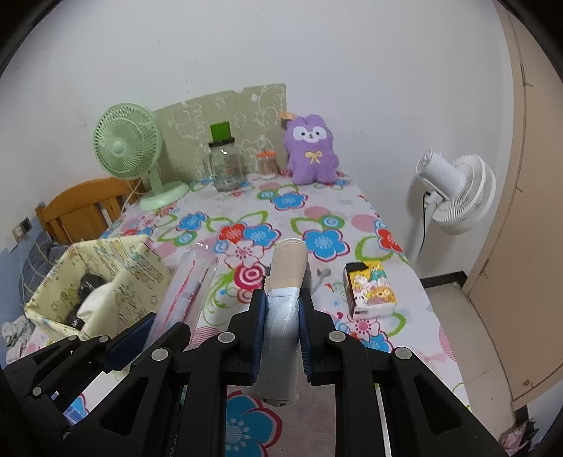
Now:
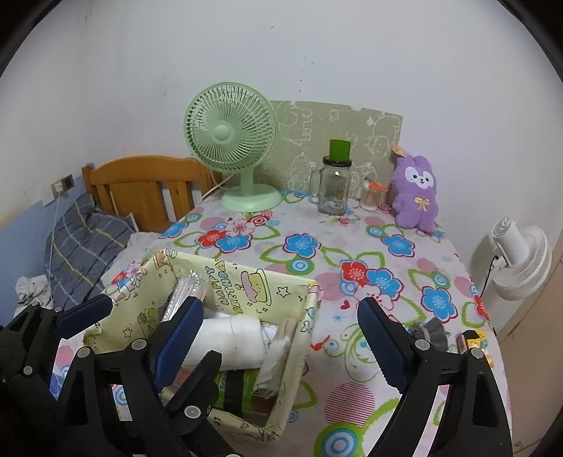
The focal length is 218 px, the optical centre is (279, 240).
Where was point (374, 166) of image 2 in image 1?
[268, 137]
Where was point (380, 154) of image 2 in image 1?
[271, 124]
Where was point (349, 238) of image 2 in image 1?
[237, 206]
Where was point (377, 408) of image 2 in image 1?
hidden
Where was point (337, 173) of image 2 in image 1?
[224, 152]
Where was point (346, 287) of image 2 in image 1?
[220, 246]
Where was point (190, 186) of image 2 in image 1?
[121, 201]
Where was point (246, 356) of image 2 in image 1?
hidden
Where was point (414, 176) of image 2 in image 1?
[302, 133]
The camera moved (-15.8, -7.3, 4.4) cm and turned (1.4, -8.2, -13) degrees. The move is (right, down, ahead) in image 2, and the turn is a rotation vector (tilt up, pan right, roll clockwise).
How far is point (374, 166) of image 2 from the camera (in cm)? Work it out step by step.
Same point in image 1: (268, 137)
Lens distortion: too large to triangulate
Depth by eye ≈ 57.6 cm
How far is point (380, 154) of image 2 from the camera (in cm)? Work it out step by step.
Same point in image 1: (271, 124)
Lens distortion: too large to triangulate
Depth by eye ≈ 55.0 cm
